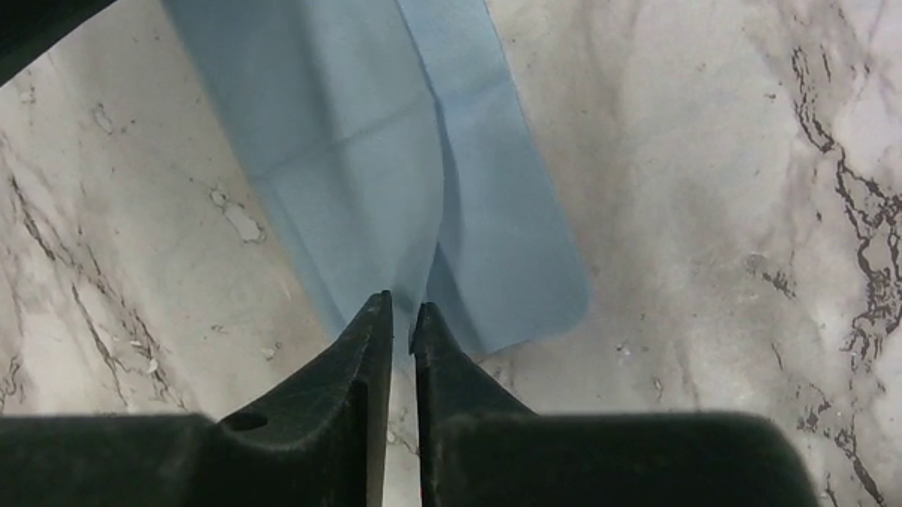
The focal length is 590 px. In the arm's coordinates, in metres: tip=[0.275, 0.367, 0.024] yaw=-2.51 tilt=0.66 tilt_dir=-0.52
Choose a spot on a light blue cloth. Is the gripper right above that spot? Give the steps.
Light blue cloth: pixel (328, 9)
Where the gripper would land: (415, 302)
Gap right in the image ≈ -0.020 m
Gap up in the image ≈ 0.074 m
Image right, in the arm's axes = (cos(yaw), sin(yaw)) = (cos(-2.51), sin(-2.51)) = (-0.807, -0.590)
Image up, in the arm's axes = (-sin(yaw), cos(yaw)) = (0.590, -0.807)
Move = gap right · image right + gap up · image up = -0.020 · (-0.807, -0.590) + 0.074 · (0.590, -0.807) = (0.060, -0.048) m
New position = tip + move = (0.275, 0.367) + (0.060, -0.048) = (0.335, 0.319) m
Length of the move = √(0.060² + (-0.048)²) = 0.077 m
Lined up (within 0.02 m)? 0.077 ≥ 0.02, so no
